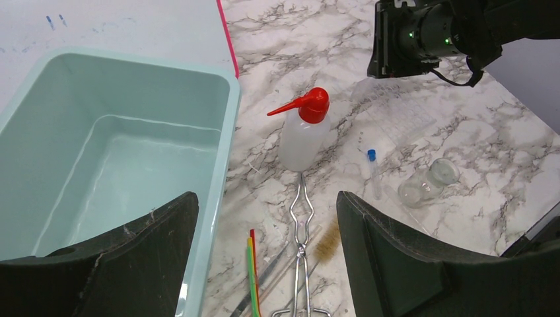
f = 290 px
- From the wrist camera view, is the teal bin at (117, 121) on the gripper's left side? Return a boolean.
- true
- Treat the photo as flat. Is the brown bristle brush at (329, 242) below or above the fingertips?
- In the photo, the brown bristle brush at (329, 242) is below the fingertips.
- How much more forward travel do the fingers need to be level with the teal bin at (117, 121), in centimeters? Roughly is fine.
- Around 22 centimeters to go.
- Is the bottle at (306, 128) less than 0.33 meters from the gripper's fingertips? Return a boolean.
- true
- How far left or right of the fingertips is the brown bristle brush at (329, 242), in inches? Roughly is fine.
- Should be 3 inches right.
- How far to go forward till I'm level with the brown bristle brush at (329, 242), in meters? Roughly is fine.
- Looks like 0.09 meters.
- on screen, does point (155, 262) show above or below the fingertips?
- Point (155, 262) appears below the fingertips in the photo.
